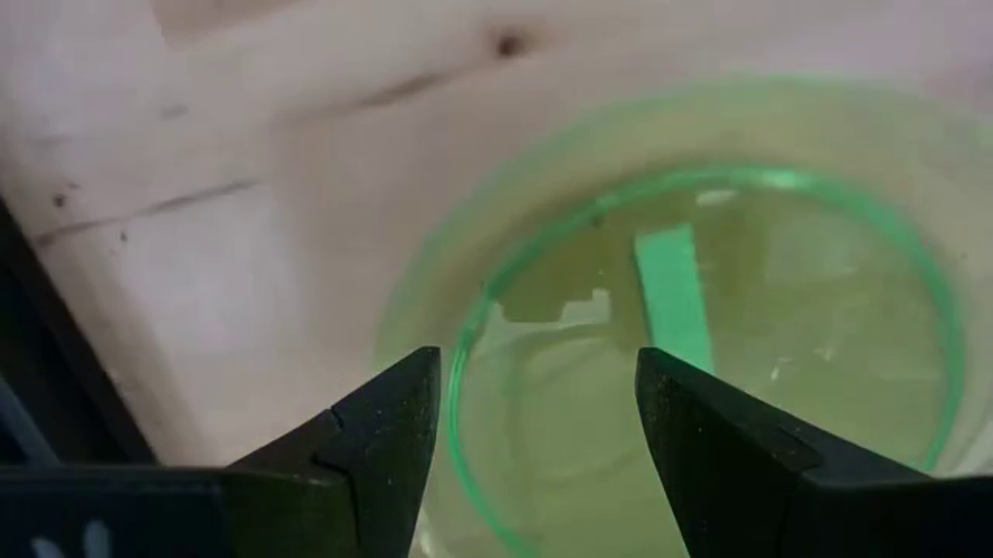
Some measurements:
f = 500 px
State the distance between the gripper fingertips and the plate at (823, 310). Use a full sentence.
The straight-line distance between the gripper tips and the plate at (823, 310) is 65 mm.

